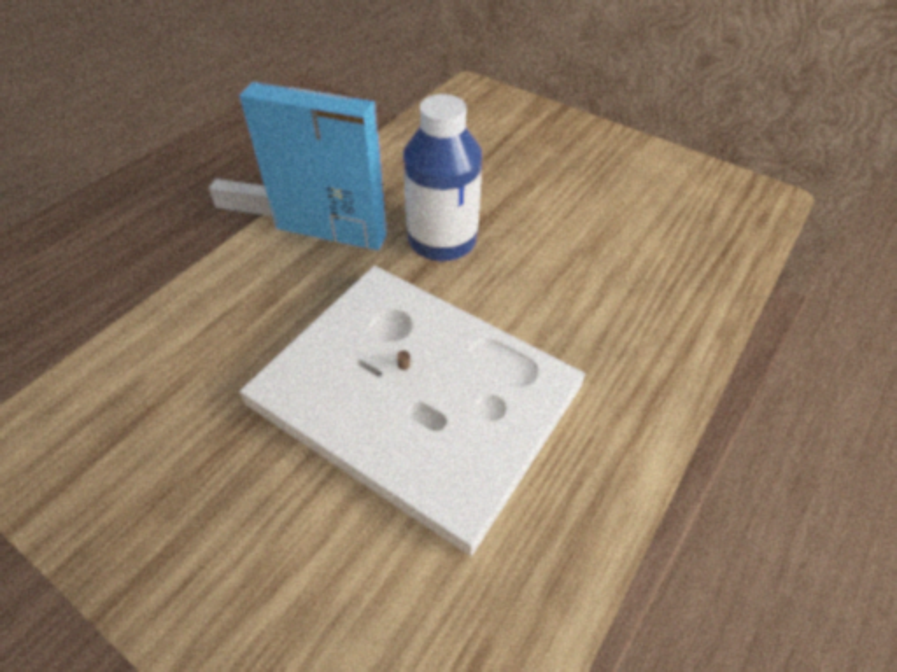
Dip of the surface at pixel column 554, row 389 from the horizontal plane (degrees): 0 degrees
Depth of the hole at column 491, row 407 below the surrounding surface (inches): 0.2 inches
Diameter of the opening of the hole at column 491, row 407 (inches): 0.8 inches
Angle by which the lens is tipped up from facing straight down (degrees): 39 degrees
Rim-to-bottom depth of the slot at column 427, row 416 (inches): 0.4 inches
